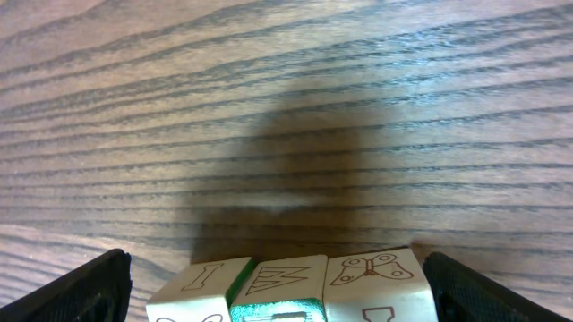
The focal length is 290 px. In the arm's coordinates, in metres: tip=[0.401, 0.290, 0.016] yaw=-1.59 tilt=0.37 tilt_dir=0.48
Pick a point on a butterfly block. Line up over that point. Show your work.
Butterfly block: at (377, 286)
Spot straight below the gripper: (283, 266)
Gap right in the picture ≈ 0.028 m
Gap up in the picture ≈ 0.003 m
Picture right, in the arm's axes = (cos(yaw), sin(yaw)) = (cos(-1.59), sin(-1.59)) = (-0.019, -1.000)
Picture up, in the arm's axes = (-sin(yaw), cos(yaw)) = (1.000, -0.019)
Move = gap right × picture right + gap up × picture up = 0.028 × (-0.019, -1.000) + 0.003 × (1.000, -0.019) = (0.002, -0.028) m
New position = tip + move = (0.401, 0.290) + (0.002, -0.028) = (0.403, 0.262) m
Length of the move = √(0.002² + (-0.028)²) = 0.028 m
Lined up to begin with (within 0.02 m)? 0.028 ≥ 0.02, so no
